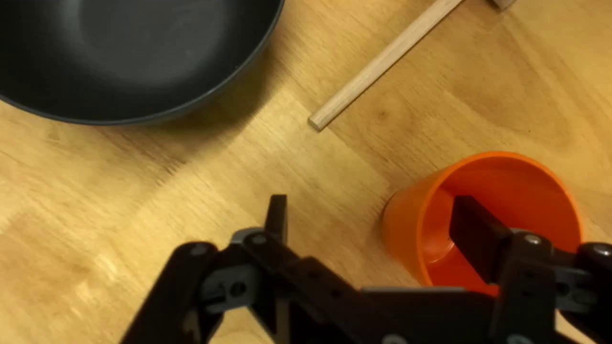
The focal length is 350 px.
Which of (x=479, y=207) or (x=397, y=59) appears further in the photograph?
(x=397, y=59)

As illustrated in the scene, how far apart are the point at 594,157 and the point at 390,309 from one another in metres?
0.248

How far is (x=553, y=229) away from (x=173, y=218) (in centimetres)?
21.0

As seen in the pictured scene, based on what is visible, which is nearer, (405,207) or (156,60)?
(405,207)

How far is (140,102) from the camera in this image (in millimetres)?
208

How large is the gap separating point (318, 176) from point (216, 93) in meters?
0.093

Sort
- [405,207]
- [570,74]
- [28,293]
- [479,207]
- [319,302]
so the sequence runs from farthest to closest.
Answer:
[570,74]
[28,293]
[405,207]
[479,207]
[319,302]

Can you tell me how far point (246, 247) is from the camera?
0.374 ft

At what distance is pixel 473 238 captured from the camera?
5.65 inches

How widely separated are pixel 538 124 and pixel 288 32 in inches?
7.34

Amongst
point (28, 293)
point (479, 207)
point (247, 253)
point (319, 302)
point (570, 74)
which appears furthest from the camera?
point (570, 74)

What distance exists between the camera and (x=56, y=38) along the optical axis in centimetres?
21.4

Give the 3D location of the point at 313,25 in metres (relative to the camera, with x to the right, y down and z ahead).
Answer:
(0.004, -0.101, 0.238)

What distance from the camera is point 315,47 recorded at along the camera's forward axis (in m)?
0.238

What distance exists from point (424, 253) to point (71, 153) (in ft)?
0.768

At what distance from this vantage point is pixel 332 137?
23.5 centimetres

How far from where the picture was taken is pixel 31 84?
178 mm

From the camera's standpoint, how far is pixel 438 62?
0.802 ft

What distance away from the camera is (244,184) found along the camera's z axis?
0.746 ft

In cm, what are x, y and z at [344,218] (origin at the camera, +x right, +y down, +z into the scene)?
(2.4, 3.0, 23.2)

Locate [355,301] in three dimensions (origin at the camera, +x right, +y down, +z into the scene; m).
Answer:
(0.011, 0.030, 0.082)

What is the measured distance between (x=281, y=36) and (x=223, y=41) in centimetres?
3.9

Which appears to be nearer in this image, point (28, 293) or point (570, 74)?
point (28, 293)
